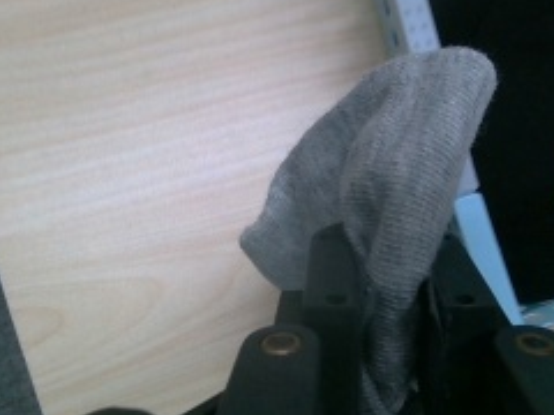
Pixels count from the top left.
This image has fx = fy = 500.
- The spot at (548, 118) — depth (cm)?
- 24.4 cm.
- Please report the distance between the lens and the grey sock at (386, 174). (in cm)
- 9.0 cm.
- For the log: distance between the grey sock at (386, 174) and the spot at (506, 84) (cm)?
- 18.5 cm.
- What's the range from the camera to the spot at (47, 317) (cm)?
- 24.9 cm.
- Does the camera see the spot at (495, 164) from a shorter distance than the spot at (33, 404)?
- Yes.
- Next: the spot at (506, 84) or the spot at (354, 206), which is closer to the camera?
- The spot at (354, 206).
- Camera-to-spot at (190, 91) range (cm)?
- 25.4 cm.
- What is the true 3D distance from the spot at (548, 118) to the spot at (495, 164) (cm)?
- 3.8 cm.
